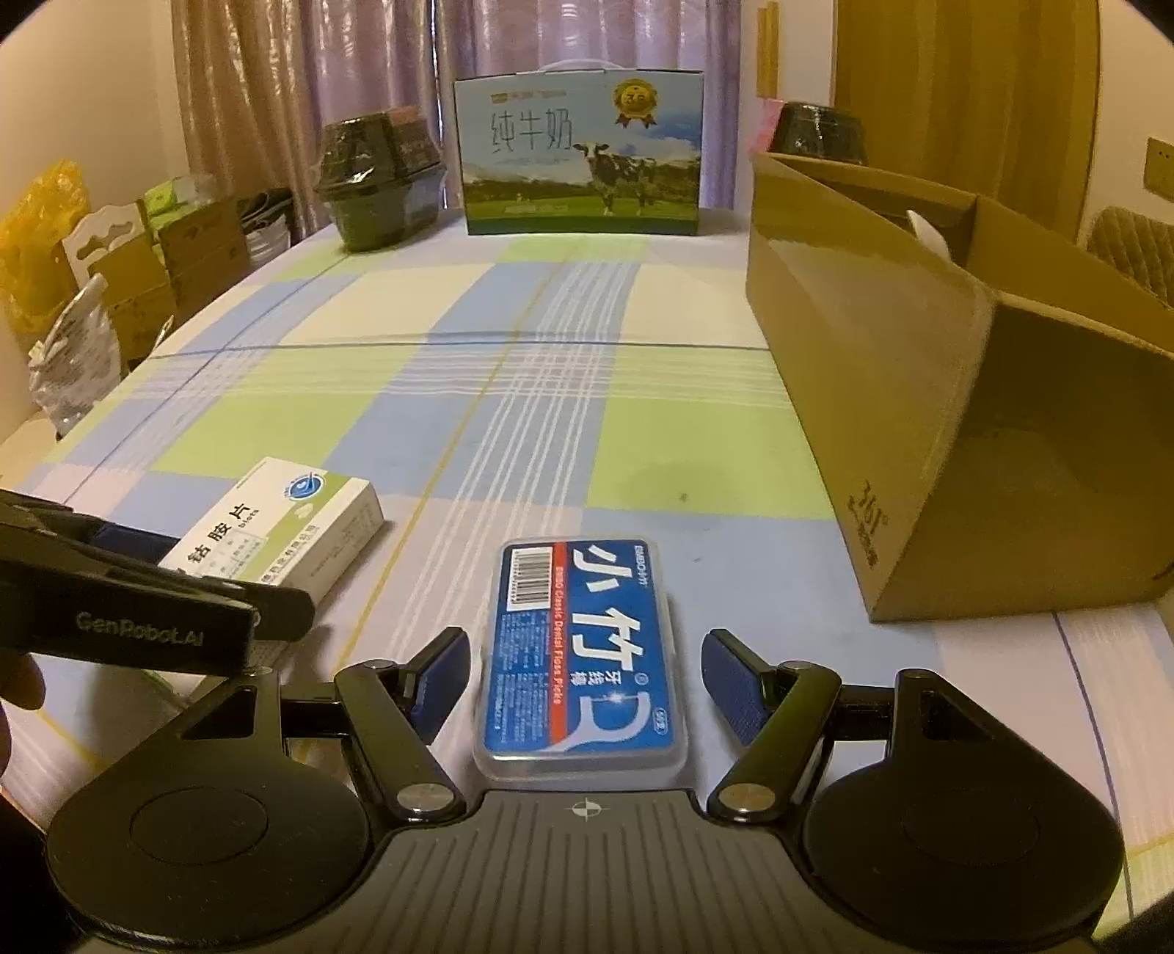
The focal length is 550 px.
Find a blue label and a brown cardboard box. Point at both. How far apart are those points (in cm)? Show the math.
Blue label: at (577, 667), depth: about 12.3 cm
Brown cardboard box: at (992, 435), depth: about 12.5 cm
Offset in the image plane: about 13.1 cm
Depth offset = 12.5 - 12.3 = 0.2 cm
Straight-line distance = sqrt(offset in the image plane^2 + depth offset^2) = sqrt(13.1^2 + 0.2^2) = 13.1 cm
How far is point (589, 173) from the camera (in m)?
0.521
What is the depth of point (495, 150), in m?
0.510
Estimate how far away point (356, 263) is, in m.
0.545
